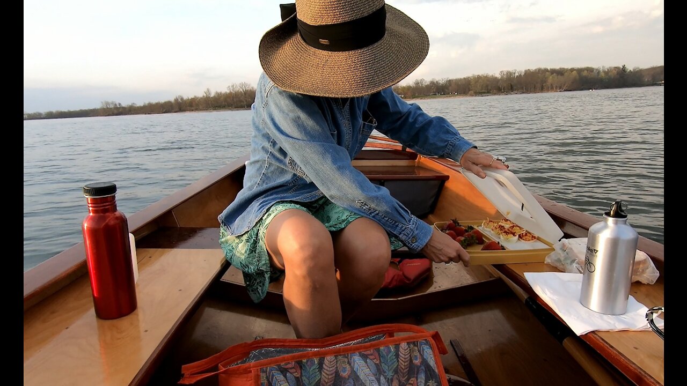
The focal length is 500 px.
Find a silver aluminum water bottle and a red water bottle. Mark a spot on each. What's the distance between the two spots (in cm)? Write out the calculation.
Silver aluminum water bottle: pixel (608, 263), depth ≈ 88.2 cm
Red water bottle: pixel (108, 253), depth ≈ 90.1 cm
Gap across the image ≈ 88.5 cm
Depth gap = 90.1 - 88.2 = 1.9 cm
Total distance = √(gap across the image² + depth gap²) = √(88.5² + 1.9²) = 88.5 cm
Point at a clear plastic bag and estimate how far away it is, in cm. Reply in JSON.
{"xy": [576, 260], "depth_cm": 115.1}
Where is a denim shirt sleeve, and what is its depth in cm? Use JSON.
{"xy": [335, 165], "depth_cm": 106.1}
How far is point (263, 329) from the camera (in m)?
1.450
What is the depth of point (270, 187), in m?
1.168
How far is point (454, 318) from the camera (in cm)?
149.9
